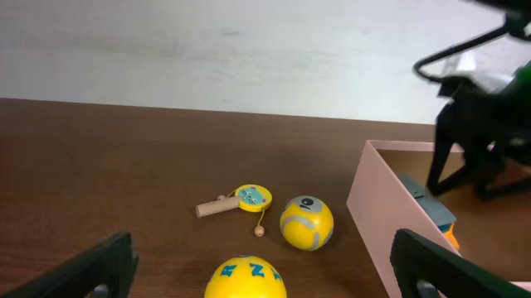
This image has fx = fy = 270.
Input: What's the range from the camera to the wooden stick?
Output: Its depth is about 13 in.
Input: Please check if the lettered ball at [307, 219]'s width goes beyond 5 in.
Output: no
Input: What's the depth of the lettered ball at [307, 219] in this frame?
Output: The lettered ball at [307, 219] sits about 11 in away.
